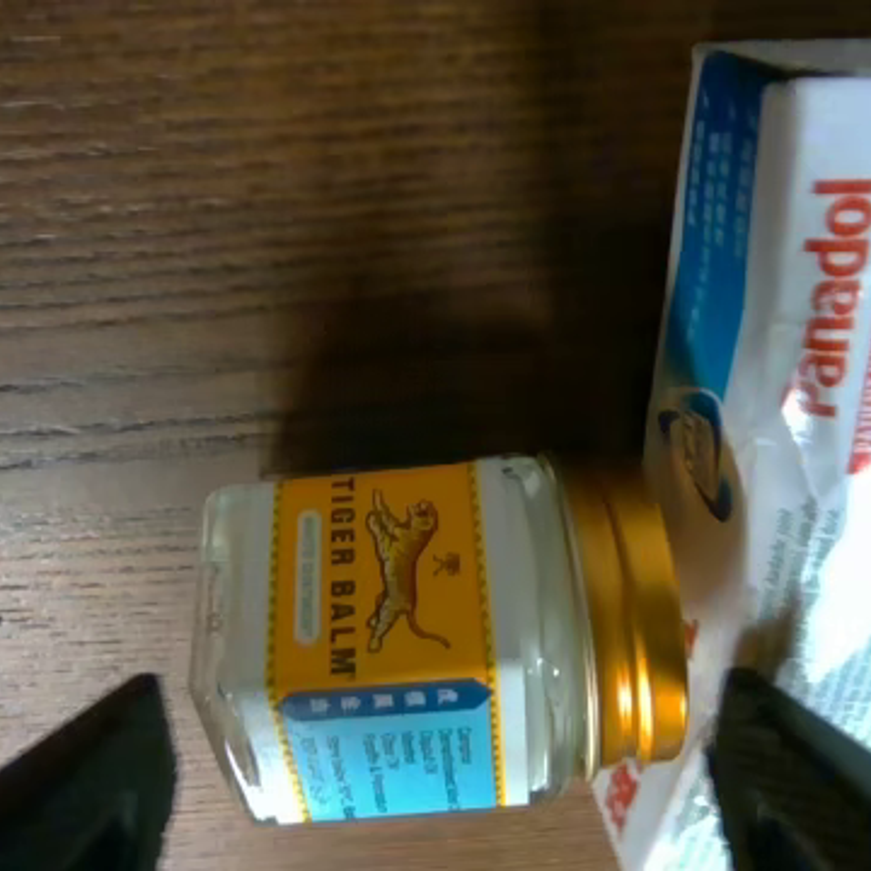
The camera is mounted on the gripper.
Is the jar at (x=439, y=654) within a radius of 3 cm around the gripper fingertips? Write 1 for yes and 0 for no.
1

